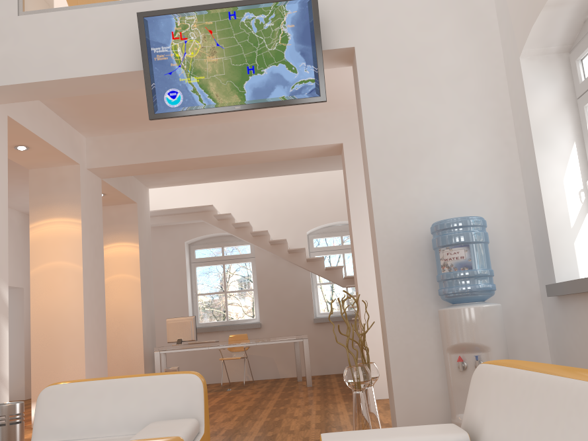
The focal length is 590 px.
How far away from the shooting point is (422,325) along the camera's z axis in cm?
425

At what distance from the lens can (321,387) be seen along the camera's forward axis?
325 inches

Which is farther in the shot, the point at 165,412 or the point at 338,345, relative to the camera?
the point at 338,345

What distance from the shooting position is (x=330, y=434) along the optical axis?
7.48 ft

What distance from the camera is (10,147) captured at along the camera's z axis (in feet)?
20.2

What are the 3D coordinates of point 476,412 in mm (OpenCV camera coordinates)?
(691, 730, 2231)

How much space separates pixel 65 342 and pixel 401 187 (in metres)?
4.35

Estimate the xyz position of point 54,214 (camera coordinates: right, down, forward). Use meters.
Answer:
(-2.83, -0.07, 6.86)

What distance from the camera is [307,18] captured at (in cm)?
448

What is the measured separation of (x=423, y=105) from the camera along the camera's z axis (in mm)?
4548

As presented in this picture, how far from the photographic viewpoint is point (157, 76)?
14.9 feet

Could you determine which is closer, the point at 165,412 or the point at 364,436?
the point at 364,436

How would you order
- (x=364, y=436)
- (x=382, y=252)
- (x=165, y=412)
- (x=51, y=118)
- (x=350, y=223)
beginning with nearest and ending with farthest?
(x=364, y=436)
(x=165, y=412)
(x=382, y=252)
(x=51, y=118)
(x=350, y=223)

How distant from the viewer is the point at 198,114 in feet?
14.9

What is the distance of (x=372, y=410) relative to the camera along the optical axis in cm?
440

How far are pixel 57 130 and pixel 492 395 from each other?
566 centimetres

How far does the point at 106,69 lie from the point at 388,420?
379 centimetres

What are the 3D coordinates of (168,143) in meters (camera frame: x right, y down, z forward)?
(-1.53, -0.94, 7.16)

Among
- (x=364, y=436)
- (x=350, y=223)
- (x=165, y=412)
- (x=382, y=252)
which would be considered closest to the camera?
(x=364, y=436)

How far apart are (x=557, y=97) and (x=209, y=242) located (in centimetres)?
802

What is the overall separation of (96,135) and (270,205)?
4.39 metres

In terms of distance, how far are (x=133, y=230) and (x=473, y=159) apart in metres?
6.04
